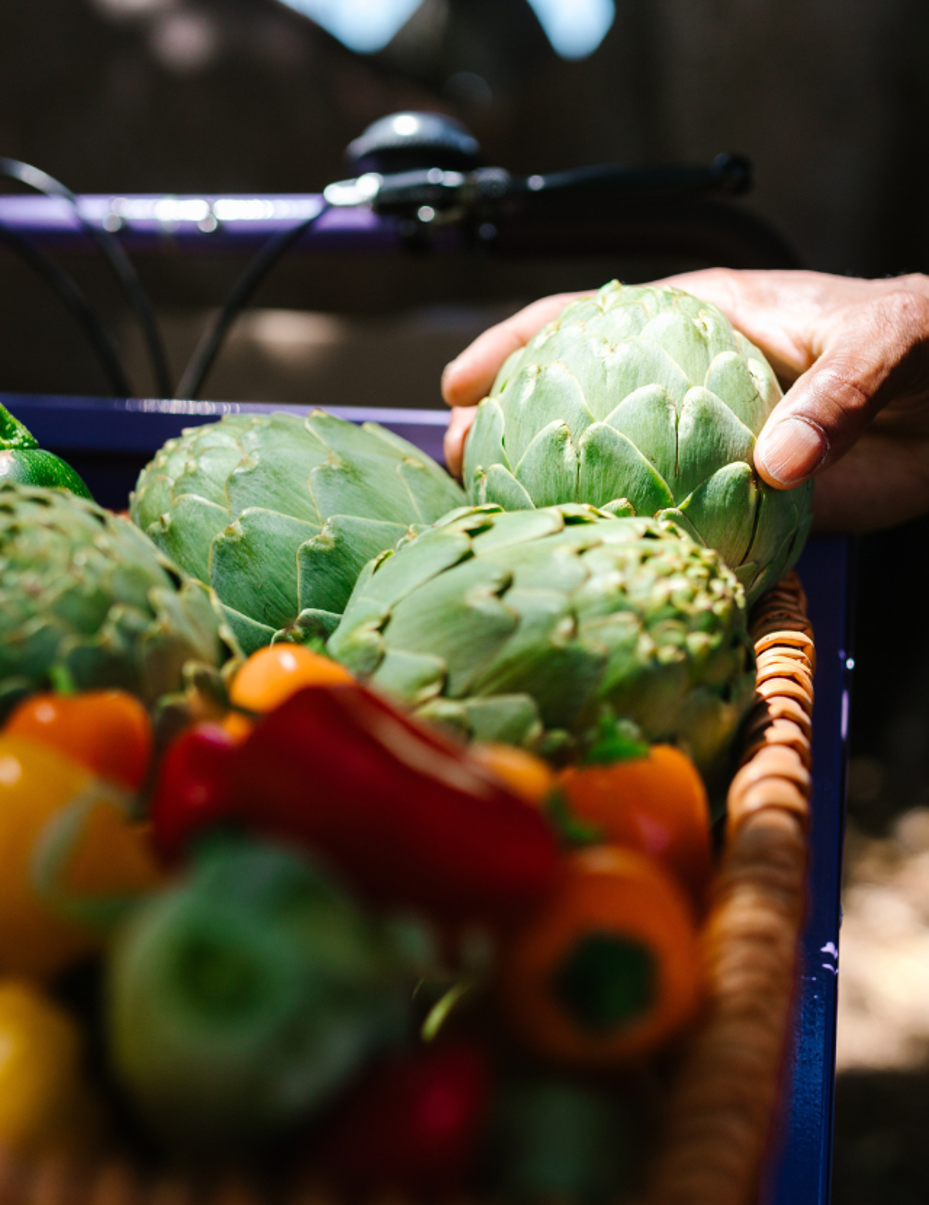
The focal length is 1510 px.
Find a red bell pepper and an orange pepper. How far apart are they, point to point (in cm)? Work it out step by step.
Red bell pepper: pixel (392, 806), depth ≈ 28.7 cm
Orange pepper: pixel (604, 961), depth ≈ 28.2 cm
Difference in the image plane ≈ 4.9 cm
Depth difference = 28.7 - 28.2 = 0.5 cm
Distance = sqrt(difference in the image plane^2 + depth difference^2) = sqrt(4.9^2 + 0.5^2) = 4.9 cm
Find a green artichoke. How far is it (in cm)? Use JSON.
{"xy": [558, 629], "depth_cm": 37.8}
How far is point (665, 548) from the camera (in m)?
0.41
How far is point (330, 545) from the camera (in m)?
0.48
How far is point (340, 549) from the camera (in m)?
0.48
